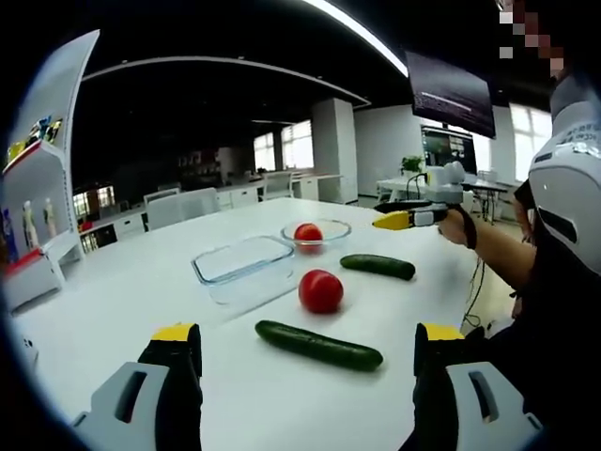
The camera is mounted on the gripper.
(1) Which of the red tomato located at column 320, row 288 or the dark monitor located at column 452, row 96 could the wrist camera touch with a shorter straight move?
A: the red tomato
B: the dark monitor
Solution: A: the red tomato
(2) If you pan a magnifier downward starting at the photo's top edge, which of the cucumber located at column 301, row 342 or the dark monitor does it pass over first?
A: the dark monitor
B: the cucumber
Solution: A: the dark monitor
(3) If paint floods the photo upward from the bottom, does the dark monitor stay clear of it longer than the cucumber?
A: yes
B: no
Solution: A: yes
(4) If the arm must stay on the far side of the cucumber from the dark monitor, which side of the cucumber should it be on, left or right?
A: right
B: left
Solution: B: left
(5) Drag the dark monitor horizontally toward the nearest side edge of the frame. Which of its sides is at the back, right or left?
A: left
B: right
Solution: A: left
